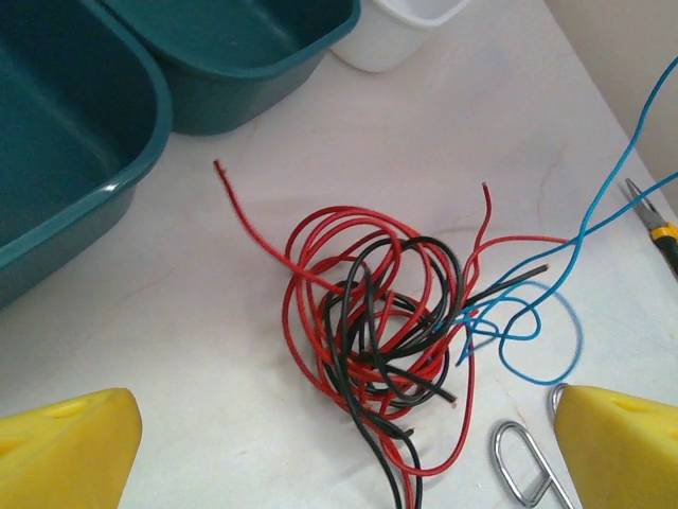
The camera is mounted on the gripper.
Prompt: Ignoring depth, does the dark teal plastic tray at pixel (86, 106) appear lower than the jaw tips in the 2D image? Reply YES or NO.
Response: NO.

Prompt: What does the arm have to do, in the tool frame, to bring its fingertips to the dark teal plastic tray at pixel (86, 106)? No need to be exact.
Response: Left: 0.13 metres, up: 0.05 metres, forward: 0.14 metres.

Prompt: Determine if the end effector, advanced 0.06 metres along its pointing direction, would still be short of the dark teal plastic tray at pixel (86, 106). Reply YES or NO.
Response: YES.

